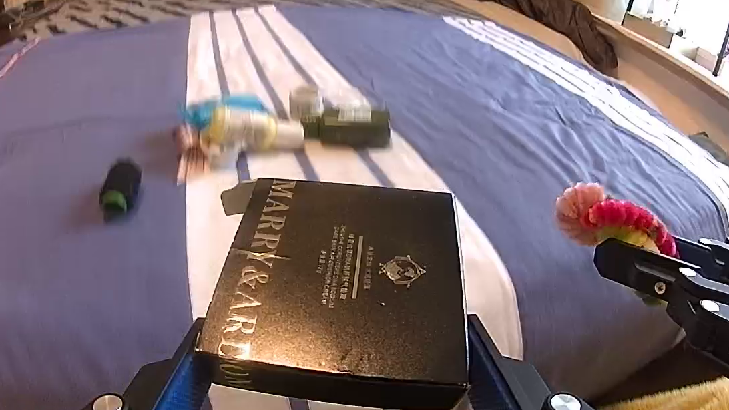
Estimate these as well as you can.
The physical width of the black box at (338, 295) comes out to 68 mm.
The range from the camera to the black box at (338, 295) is 109 mm.
